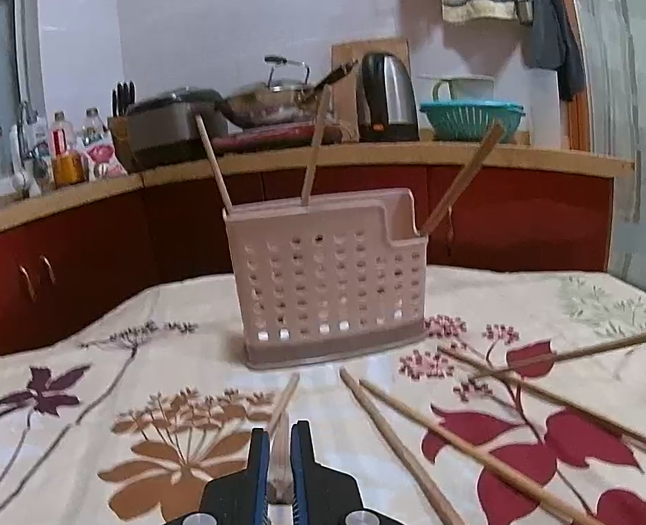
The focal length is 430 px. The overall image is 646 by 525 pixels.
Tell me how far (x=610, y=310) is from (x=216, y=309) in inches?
21.44

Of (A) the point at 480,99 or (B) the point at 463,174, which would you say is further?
(A) the point at 480,99

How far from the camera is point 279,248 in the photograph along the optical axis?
1.182 ft

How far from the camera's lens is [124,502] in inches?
8.77

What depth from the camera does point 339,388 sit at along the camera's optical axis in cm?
34.9

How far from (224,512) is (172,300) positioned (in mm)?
607

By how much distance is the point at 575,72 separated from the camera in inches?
38.53

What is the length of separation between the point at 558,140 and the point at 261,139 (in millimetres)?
775

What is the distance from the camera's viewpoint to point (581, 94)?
3.498ft

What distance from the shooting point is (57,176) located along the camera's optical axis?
1.183 meters

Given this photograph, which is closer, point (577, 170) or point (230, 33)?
point (577, 170)

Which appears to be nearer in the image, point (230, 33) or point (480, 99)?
point (480, 99)

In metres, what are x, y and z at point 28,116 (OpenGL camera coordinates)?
(-0.951, 0.541, -1.115)

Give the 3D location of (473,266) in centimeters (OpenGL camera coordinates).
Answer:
(30.4, 0.0, -82.0)

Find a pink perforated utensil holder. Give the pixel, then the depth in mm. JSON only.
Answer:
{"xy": [326, 285], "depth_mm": 378}

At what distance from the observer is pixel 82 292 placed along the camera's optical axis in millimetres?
853

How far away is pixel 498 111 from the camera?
3.126ft

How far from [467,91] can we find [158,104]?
855 millimetres

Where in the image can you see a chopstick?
(279, 470)
